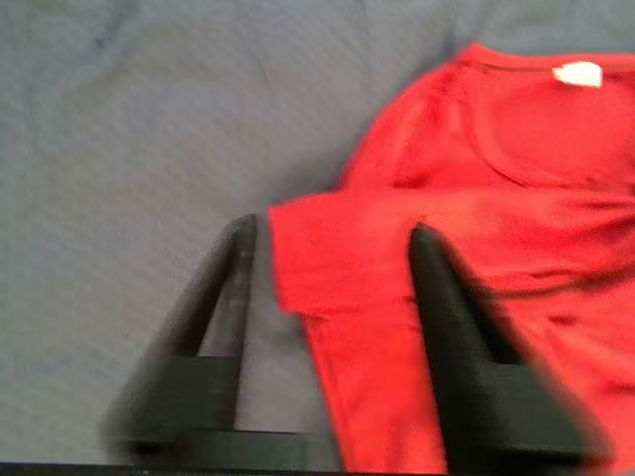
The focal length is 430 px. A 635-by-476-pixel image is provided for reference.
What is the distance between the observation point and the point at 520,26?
0.304m

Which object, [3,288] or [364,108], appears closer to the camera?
[3,288]

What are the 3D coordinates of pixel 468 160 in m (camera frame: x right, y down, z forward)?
(0.092, -0.047, 0.268)

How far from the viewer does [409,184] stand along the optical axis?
0.253 meters

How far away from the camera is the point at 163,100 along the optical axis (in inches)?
8.43

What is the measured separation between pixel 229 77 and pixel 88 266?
4.75 inches

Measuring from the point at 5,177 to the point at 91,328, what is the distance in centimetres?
7.8

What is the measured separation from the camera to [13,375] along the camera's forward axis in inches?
7.18

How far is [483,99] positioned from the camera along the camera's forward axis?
0.274 metres

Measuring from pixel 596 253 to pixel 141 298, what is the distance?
0.251 m

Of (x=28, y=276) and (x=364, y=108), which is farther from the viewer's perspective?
(x=364, y=108)

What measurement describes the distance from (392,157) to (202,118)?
10.6 cm

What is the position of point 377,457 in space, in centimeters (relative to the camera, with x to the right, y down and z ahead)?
(3.0, 10.9, 21.2)

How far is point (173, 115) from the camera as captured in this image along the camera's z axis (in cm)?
21.5

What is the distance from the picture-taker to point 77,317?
0.194m

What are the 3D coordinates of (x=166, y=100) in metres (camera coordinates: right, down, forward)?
(-0.077, -0.070, 0.215)

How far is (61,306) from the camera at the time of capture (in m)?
0.191

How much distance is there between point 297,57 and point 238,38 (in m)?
0.034

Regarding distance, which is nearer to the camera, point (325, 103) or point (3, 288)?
point (3, 288)

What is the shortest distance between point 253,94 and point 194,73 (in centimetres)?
3.3

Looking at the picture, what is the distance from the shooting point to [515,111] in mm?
285
